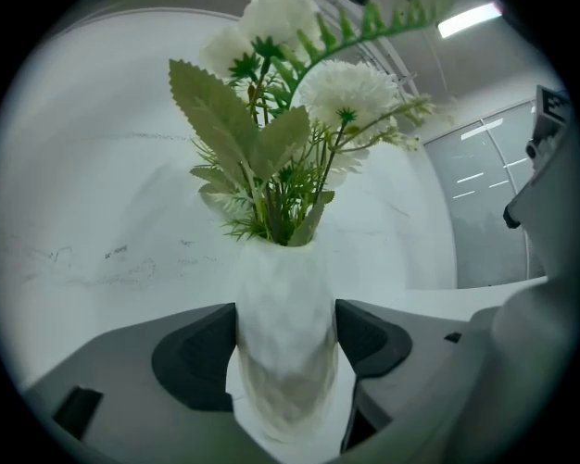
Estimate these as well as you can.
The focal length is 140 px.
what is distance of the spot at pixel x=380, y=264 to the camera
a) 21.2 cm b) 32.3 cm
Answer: b)
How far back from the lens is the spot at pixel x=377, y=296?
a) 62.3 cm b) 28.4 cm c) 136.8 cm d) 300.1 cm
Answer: b)
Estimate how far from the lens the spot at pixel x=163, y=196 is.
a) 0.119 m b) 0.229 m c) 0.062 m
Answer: a)
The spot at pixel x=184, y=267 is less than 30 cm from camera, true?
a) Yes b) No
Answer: a)
